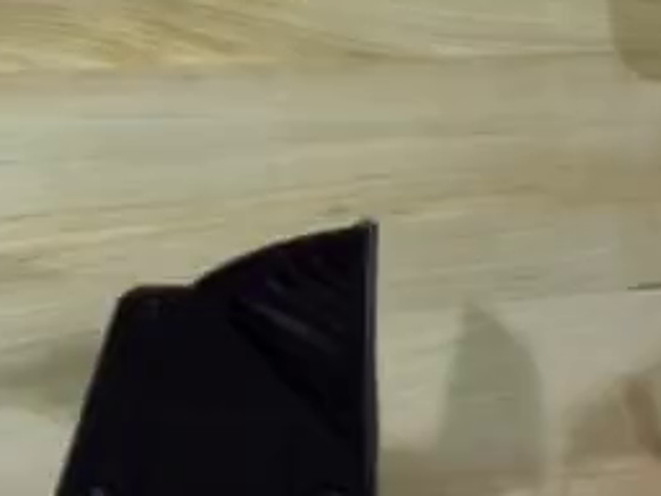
<question>What is the distance between the camera and pixel (47,52)?</question>
<answer>47.5 cm</answer>
<question>How far away does pixel (509,293) sit from the point where this was shot?</question>
<answer>49.1 cm</answer>
<question>Could you estimate how far pixel (280,60) is from the camera?</question>
<answer>49.6 cm</answer>
<question>Report the depth value at pixel (409,223).</question>
<answer>48.9 cm</answer>
